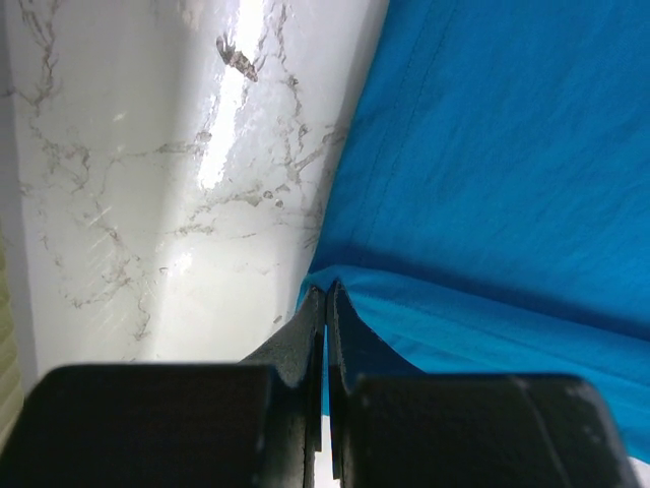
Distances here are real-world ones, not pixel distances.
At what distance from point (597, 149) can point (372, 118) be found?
79 millimetres

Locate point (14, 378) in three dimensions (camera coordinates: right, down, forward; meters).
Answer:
(-0.138, 0.058, 0.173)

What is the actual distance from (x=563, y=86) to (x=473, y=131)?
29 mm

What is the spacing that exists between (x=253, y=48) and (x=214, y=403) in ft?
0.385

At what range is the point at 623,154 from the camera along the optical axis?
13.6cm

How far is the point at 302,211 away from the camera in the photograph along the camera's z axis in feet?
0.506

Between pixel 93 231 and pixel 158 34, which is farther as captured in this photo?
pixel 93 231

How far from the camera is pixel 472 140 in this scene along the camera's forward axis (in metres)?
0.136

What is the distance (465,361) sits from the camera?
0.189m

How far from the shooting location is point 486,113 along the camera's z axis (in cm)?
13.1

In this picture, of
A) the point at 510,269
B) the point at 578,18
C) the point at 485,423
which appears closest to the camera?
the point at 485,423

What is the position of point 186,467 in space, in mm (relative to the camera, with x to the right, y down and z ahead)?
(-11, 16, 29)

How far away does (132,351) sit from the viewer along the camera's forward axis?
0.202 metres

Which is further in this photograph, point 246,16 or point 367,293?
point 367,293

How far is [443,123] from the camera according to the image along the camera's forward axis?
133 mm

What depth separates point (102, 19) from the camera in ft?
0.389

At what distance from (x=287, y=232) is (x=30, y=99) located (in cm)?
9.8

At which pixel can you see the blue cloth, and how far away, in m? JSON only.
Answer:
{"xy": [488, 153], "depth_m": 0.138}
